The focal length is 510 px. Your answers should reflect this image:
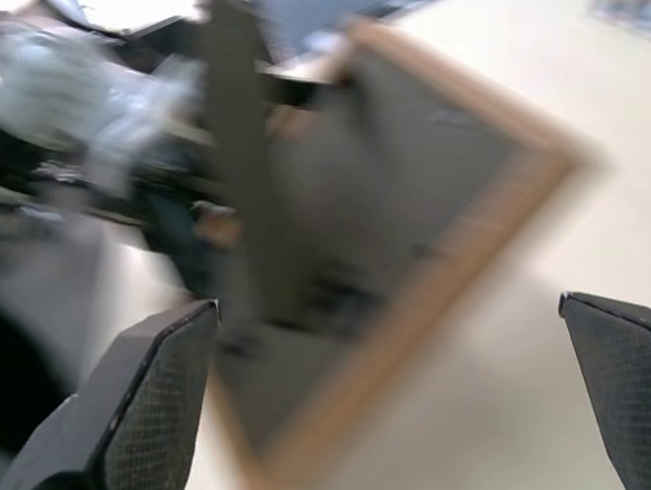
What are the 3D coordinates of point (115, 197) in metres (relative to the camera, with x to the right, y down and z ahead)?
(-0.098, -0.022, 0.243)

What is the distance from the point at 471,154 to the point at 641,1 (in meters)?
0.390

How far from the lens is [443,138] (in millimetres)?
194

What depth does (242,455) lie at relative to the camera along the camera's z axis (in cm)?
19.5

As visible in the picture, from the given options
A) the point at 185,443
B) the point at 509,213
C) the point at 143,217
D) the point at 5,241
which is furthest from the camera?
the point at 5,241

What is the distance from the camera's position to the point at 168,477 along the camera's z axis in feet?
0.238

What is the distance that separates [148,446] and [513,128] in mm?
150

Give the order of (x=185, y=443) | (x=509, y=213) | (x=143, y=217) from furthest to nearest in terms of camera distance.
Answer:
(x=143, y=217), (x=509, y=213), (x=185, y=443)

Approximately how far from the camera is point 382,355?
16.9 centimetres

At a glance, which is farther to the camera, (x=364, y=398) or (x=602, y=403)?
(x=364, y=398)

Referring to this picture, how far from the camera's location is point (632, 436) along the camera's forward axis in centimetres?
7.6

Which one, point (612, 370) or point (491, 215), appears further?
point (491, 215)

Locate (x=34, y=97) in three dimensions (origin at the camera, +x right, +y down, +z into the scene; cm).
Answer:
(-16.3, -8.2, 29.2)

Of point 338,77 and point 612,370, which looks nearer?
point 612,370

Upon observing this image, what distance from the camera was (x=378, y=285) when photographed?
0.602 ft

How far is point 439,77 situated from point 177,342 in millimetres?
170

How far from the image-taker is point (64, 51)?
285 millimetres

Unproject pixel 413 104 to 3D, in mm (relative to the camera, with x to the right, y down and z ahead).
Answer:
(37, -59, 216)

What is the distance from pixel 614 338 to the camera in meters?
0.083

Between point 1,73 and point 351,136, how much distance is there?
20.4 centimetres

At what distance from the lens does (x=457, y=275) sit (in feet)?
0.530

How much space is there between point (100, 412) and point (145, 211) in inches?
7.21

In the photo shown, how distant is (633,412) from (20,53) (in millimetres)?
322
